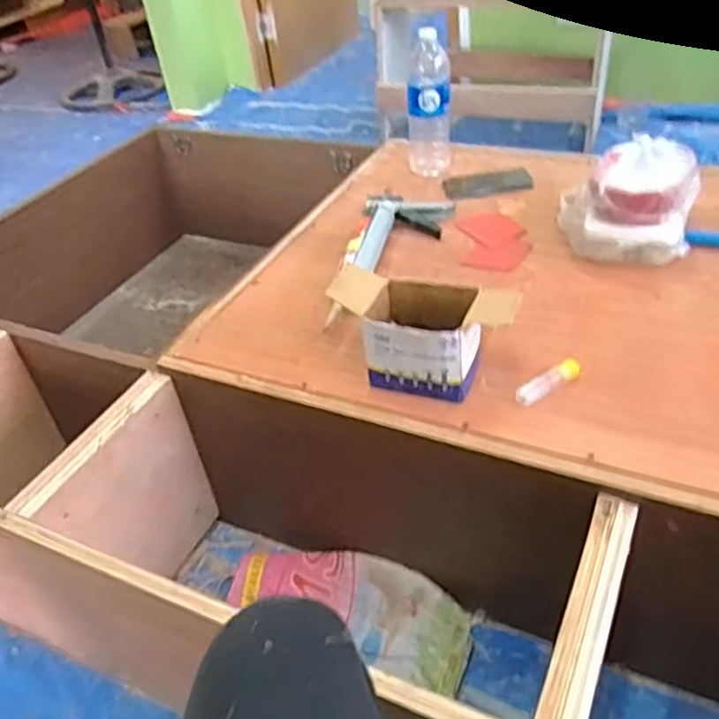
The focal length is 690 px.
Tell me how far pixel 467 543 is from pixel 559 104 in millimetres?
1615

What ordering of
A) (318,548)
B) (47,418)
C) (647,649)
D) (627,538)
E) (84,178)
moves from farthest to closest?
(84,178) > (47,418) > (318,548) > (647,649) > (627,538)

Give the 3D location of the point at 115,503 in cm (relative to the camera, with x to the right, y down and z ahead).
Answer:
(-32.2, 18.9, 91.7)

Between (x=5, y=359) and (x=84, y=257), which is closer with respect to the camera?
(x=5, y=359)

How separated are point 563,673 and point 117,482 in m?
0.595

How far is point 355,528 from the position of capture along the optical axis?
3.264 feet

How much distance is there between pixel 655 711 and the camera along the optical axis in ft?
2.792

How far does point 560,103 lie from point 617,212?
1.311m

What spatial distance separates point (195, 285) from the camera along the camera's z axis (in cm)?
167.5

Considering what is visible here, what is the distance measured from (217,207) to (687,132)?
1376 millimetres

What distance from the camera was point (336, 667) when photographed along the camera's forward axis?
470 millimetres

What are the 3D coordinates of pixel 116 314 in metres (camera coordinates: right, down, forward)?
(-0.569, -0.106, 1.623)

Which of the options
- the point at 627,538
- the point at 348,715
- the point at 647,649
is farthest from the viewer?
the point at 647,649

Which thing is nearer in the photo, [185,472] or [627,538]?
[627,538]

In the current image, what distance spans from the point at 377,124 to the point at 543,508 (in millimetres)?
1669

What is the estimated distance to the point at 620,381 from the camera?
2.659 ft

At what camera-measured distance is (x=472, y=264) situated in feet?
3.517

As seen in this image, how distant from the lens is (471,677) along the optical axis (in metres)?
0.923

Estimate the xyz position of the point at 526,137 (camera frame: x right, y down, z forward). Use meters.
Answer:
(0.536, -0.711, 2.222)

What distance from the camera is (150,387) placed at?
93.1 centimetres

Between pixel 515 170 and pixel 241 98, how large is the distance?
1671 mm

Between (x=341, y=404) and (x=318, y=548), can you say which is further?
(x=318, y=548)

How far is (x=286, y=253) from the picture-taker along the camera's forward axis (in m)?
1.141
